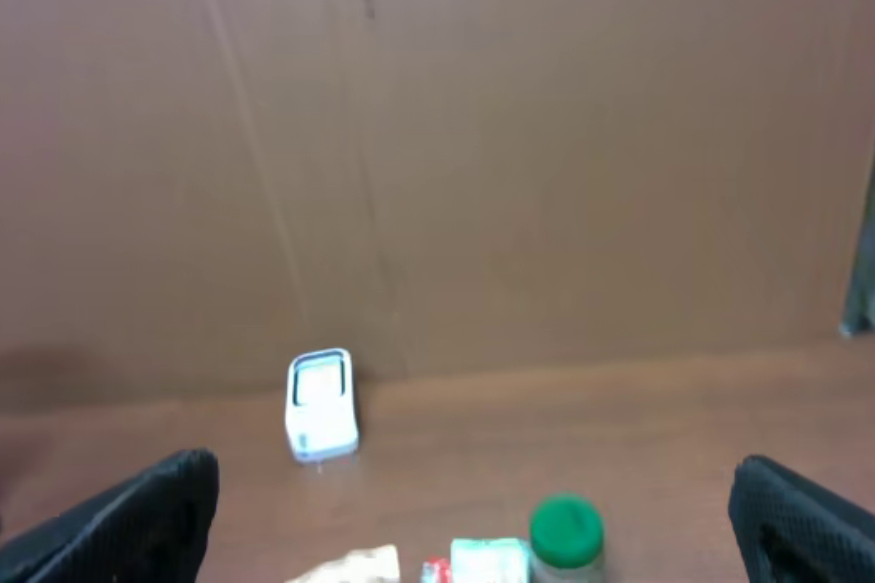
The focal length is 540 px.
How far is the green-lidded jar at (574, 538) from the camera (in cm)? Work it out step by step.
Actual size: about 6.3 cm
Edges: (530, 538), (603, 538)
Size in pixels = 603 - 530 = 73 px
Distance = focal length * actual size / size in pixels = 540 * 6.3 / 73 = 46.6 cm
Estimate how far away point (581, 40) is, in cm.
63.8
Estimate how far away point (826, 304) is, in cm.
77.3
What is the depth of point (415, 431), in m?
0.75
